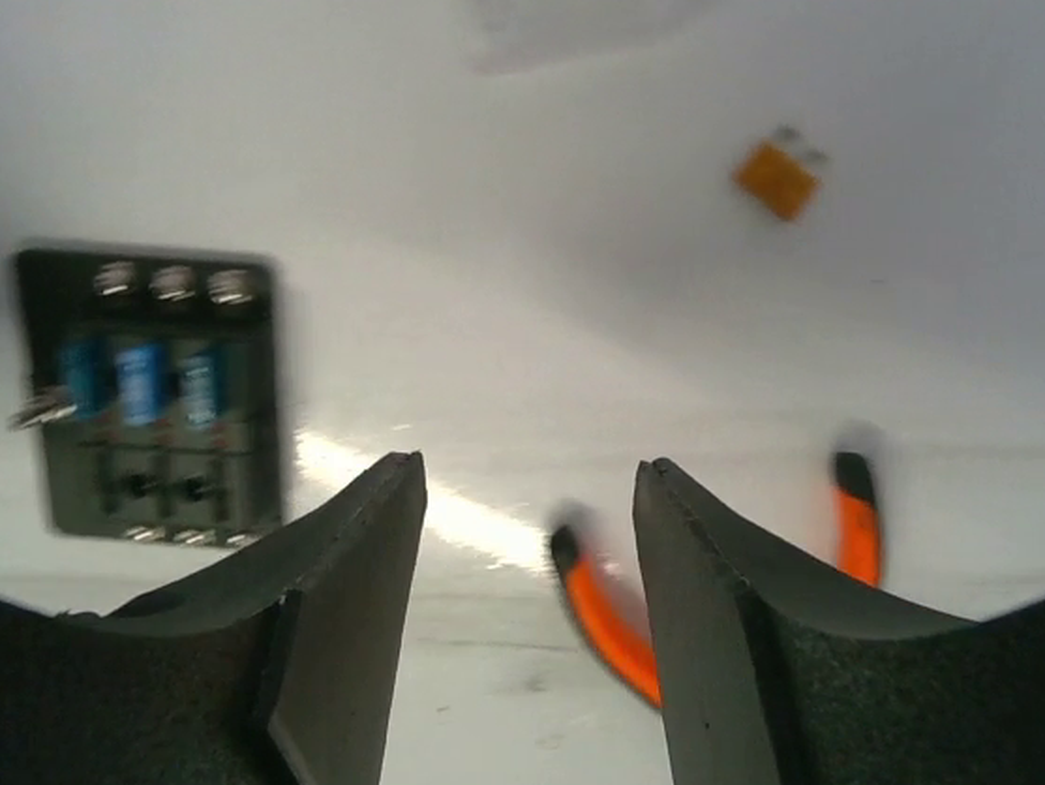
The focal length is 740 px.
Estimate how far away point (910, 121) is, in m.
0.18
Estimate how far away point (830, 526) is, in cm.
21.6
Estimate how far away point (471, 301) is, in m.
0.20
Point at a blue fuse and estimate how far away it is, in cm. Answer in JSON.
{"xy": [137, 363], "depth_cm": 18.8}
